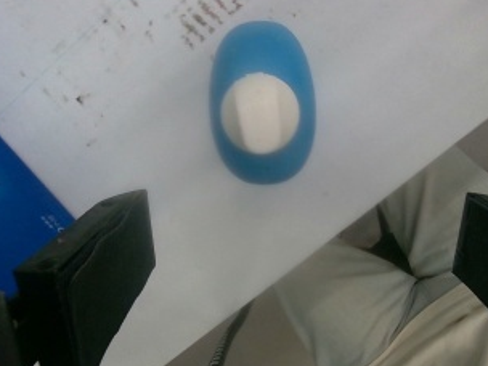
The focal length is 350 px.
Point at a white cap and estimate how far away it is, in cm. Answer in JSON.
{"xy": [259, 106], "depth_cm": 13.5}
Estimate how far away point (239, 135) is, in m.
0.138
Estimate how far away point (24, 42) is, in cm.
32.1
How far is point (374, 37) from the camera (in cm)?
31.6
